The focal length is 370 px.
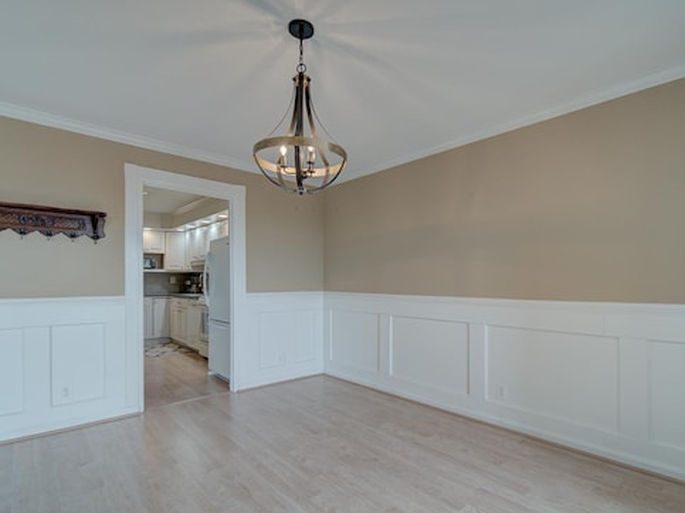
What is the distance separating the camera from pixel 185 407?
3.72 meters

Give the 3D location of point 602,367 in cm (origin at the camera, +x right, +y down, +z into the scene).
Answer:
(192, 82, 255)

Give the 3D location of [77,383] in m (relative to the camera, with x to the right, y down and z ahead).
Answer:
(-2.32, 1.13, 3.30)

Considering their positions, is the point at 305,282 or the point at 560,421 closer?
the point at 560,421

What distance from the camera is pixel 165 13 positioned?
79.5 inches

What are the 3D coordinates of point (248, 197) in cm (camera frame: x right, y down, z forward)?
(-110, -68, 452)

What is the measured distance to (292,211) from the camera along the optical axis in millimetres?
4885

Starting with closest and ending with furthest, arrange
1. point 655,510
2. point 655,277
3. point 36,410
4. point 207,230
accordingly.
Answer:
point 655,510, point 655,277, point 36,410, point 207,230

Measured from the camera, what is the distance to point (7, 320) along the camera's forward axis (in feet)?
10.0

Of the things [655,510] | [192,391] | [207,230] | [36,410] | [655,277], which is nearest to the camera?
[655,510]

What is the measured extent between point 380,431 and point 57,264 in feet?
10.3

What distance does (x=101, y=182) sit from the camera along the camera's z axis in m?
3.55

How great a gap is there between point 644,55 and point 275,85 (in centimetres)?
236

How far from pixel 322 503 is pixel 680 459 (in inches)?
91.1

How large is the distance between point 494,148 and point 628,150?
1041mm

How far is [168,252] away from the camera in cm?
814

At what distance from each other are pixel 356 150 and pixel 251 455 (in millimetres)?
3012

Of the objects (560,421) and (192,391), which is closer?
(560,421)

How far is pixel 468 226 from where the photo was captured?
3.45 m

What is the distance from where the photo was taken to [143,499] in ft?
7.04

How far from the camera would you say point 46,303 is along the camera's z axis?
322 centimetres

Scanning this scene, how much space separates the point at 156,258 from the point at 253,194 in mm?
4817
